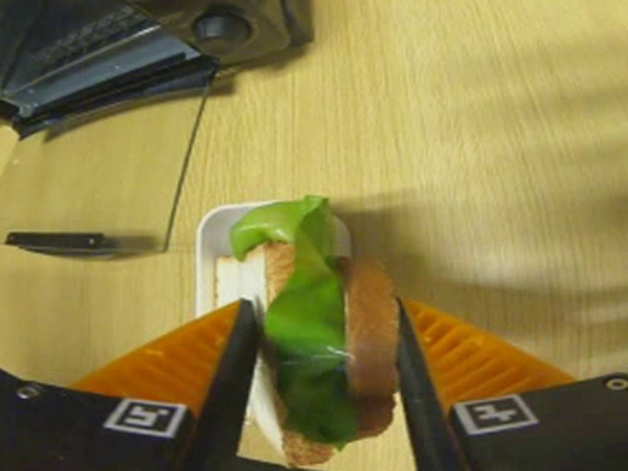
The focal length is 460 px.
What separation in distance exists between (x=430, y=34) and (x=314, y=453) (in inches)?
11.06

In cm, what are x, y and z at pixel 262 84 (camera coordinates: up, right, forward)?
(12.7, -3.9, 32.6)

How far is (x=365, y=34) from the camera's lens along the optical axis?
0.969 feet

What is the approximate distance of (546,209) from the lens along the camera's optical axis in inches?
8.80

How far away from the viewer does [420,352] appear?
11.8 centimetres

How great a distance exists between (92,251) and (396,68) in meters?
0.281

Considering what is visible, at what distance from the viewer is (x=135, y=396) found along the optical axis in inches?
3.75

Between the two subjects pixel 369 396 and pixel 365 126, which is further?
pixel 365 126

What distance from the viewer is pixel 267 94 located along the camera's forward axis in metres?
0.321

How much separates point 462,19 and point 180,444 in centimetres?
30.7

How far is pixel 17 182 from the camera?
458mm

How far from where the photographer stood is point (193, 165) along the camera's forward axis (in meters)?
0.336

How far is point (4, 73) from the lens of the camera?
0.402 m

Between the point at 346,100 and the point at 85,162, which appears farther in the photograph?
the point at 85,162

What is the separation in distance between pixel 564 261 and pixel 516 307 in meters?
0.036

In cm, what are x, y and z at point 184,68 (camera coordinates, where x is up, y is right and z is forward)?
(14.4, -10.1, 32.6)

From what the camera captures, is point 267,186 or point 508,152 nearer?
point 508,152
